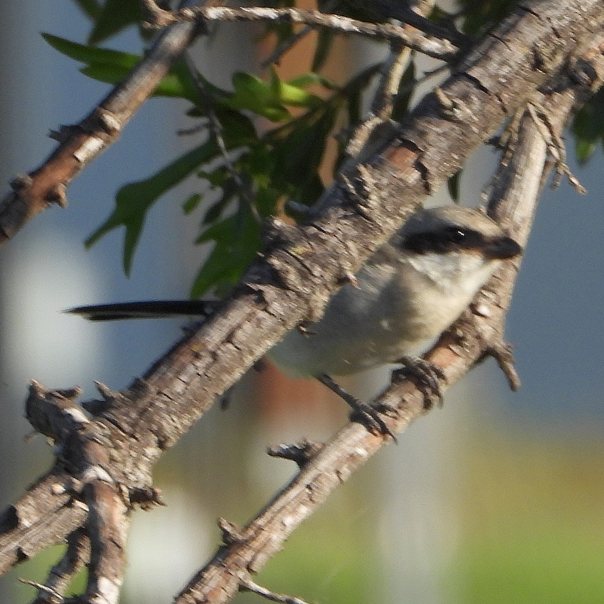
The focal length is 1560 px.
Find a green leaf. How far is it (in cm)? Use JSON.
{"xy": [123, 66], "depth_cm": 64.5}
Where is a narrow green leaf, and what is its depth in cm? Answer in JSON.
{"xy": [145, 198], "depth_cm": 67.7}
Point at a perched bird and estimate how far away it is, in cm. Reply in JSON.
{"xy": [376, 300], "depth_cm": 74.4}
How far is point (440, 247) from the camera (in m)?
0.750
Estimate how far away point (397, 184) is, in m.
0.515
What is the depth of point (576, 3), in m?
0.537
